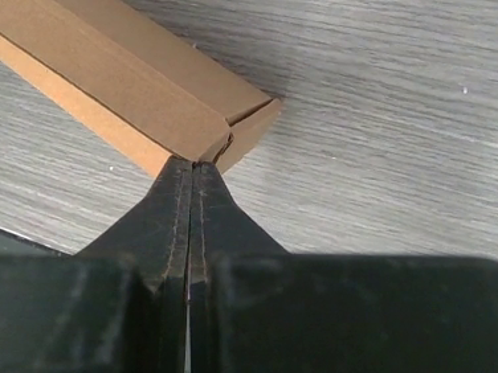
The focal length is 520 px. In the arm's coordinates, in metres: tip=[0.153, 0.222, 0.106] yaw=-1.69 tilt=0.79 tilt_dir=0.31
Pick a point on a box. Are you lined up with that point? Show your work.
Box: pixel (159, 101)
Going straight down, the gripper lands at: (241, 140)
Gap right in the picture: about -0.010 m
Gap up in the picture: about 0.020 m
Picture right, in the arm's axes = (cos(yaw), sin(yaw)) = (cos(-1.69), sin(-1.69)) = (-0.119, -0.993)
Picture up, in the arm's axes = (-sin(yaw), cos(yaw)) = (0.993, -0.119)
Move = gap right * picture right + gap up * picture up = -0.010 * (-0.119, -0.993) + 0.020 * (0.993, -0.119) = (0.021, 0.008) m
Goal = tip + move = (0.153, 0.222) + (0.021, 0.008) = (0.174, 0.230) m
Length of the move = sqrt(0.021^2 + 0.008^2) = 0.022 m
Lined up (within 0.02 m)? 0.022 >= 0.02, so no
